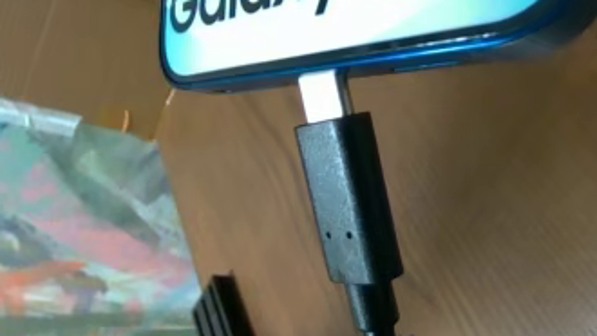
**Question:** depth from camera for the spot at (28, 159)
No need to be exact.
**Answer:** 92 cm or so.

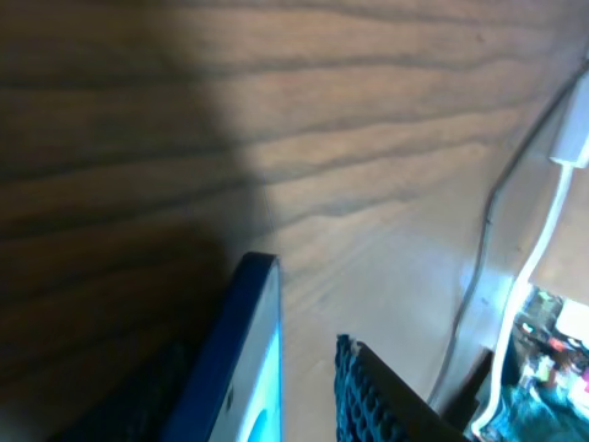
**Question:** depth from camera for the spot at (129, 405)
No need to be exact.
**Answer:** 6 cm or so.

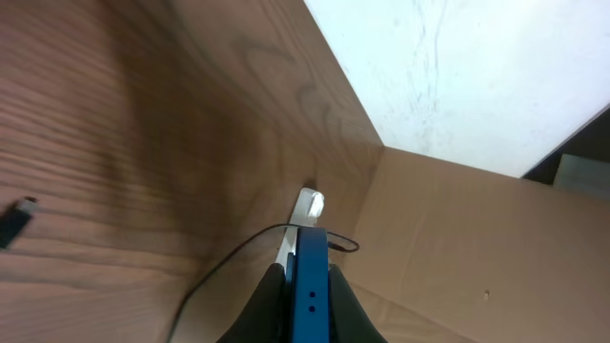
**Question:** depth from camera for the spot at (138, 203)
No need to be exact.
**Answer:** 26 cm or so.

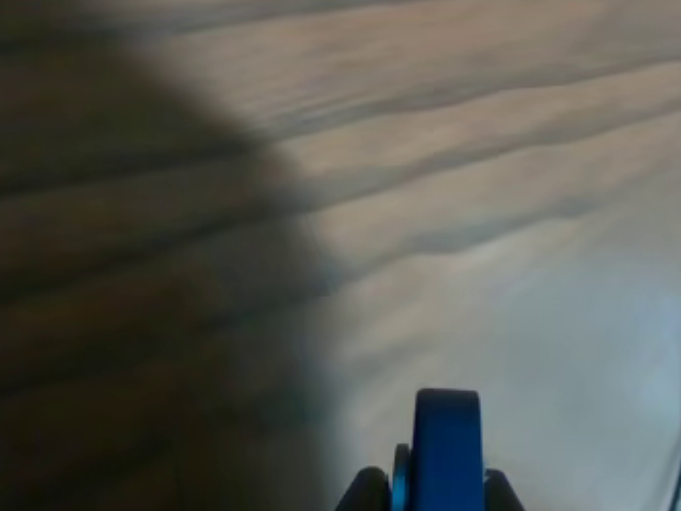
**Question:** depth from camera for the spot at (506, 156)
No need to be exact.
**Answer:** 13 cm or so.

